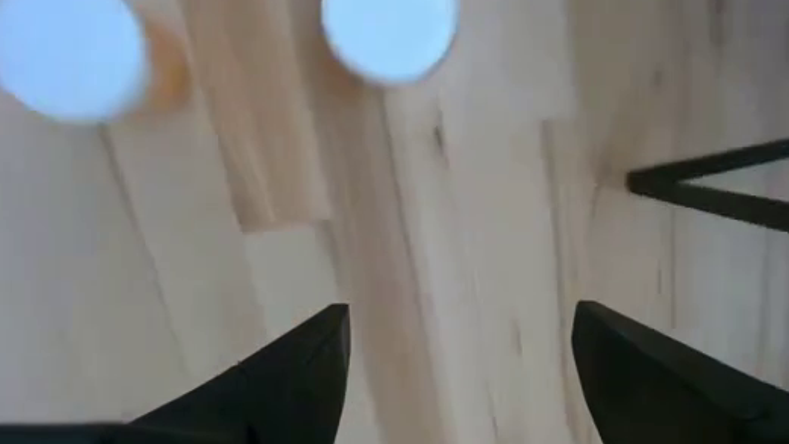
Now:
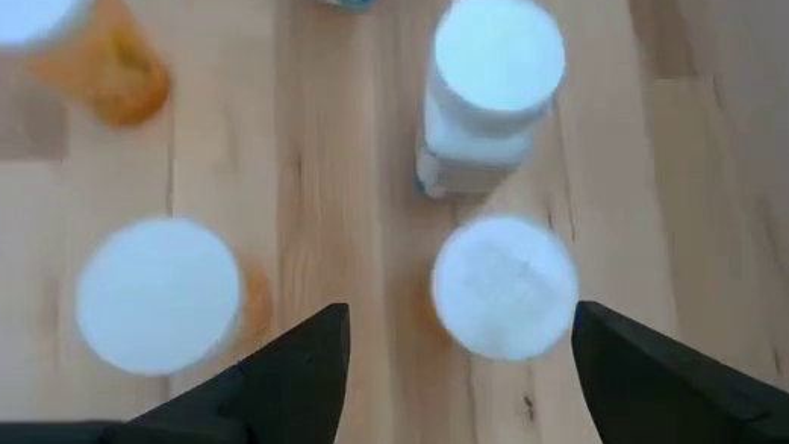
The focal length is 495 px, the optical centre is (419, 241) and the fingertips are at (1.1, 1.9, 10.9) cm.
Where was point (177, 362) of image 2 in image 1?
[99, 106]
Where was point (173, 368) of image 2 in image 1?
[99, 112]
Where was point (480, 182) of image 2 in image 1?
out of view
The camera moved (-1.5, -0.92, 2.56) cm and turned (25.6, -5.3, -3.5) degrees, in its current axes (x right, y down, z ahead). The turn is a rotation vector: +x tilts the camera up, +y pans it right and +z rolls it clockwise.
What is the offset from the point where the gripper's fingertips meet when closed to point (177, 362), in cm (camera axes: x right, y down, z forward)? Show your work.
Same point in image 1: (99, 106)
Lens distortion: too large to triangulate
Estimated depth ≈ 13.5 cm
Right of the camera = (x - centre x) × depth / focal length = (177 - 419) × 13.5 / 495 = -6.6 cm
Down from the camera = (y - centre y) × depth / focal length = (362 - 241) × 13.5 / 495 = 3.3 cm
From the fingertips = (right, down, depth) - fingertips = (-6.6, 3.3, 13.5) - (1.1, 1.9, 10.9) = (-7.7, 1.4, 2.6) cm
Is that point where the fingertips would close? no
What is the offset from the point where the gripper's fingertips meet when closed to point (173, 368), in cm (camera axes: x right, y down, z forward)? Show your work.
Same point in image 1: (99, 112)
Lens distortion: small
With the camera's turn undone = (99, 112) rotated by (-25.6, 5.3, 3.5) degrees = (168, 321)
Parallax in y = 321 - 368 = -47 px
Pixels from centre = 321 - 241 = 80 px
Depth = (focal length × move down - pixels from centre × move ahead) / parallax = (495 × (-0.92) - 80 × 2.56) / (-47) = (-455.4 - 204.8) / (-47) = -660.2 / (-47) = 14.0 cm
Right of the camera = (x - centre x) × depth / focal length = (173 - 419) × 14.0 / 495 = -7.0 cm
Down from the camera = (y - centre y) × depth / focal length = (368 - 241) × 14.0 / 495 = 3.6 cm
From the fingertips = (right, down, depth) - fingertips = (-7.0, 3.6, 14.0) - (1.1, 1.9, 10.9) = (-8.1, 1.7, 3.1) cm
Is that point where the fingertips would close? no
